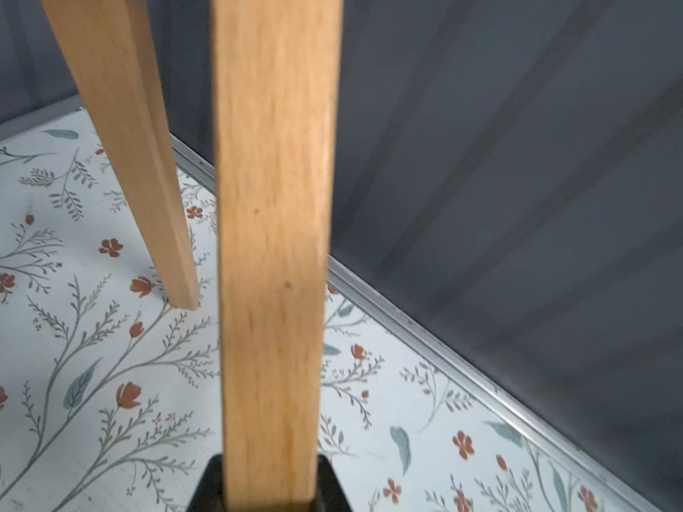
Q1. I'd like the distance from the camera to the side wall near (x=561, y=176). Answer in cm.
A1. 25.4

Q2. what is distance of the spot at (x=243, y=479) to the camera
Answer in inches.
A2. 2.7

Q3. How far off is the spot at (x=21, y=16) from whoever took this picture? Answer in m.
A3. 0.261

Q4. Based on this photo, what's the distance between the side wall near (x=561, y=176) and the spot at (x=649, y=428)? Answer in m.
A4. 0.204

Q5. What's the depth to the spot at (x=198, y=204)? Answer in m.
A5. 0.309

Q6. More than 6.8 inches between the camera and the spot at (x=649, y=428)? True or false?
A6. true

